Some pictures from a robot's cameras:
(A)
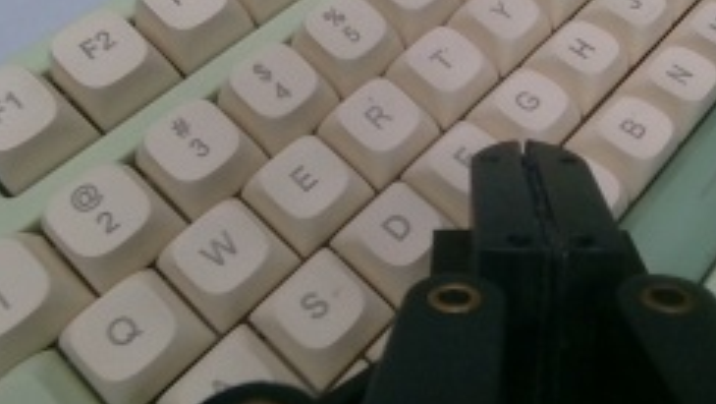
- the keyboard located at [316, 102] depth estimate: 12.6 cm.
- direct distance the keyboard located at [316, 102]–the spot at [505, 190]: 5.4 cm.
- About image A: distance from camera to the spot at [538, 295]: 7.4 cm.
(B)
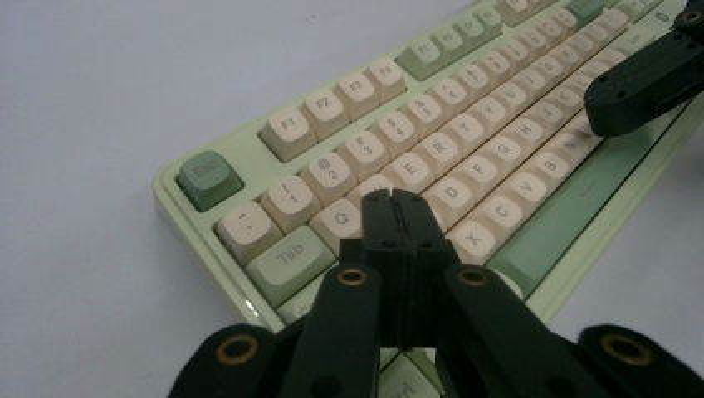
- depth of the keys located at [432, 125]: 16.5 cm.
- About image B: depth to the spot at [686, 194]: 19.5 cm.
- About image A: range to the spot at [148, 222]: 11.6 cm.
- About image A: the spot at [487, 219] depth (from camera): 7.8 cm.
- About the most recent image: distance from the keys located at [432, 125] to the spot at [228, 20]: 17.5 cm.
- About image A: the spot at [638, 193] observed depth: 11.8 cm.
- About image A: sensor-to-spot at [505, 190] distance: 8.3 cm.
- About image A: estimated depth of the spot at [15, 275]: 11.1 cm.
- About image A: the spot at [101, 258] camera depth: 11.3 cm.
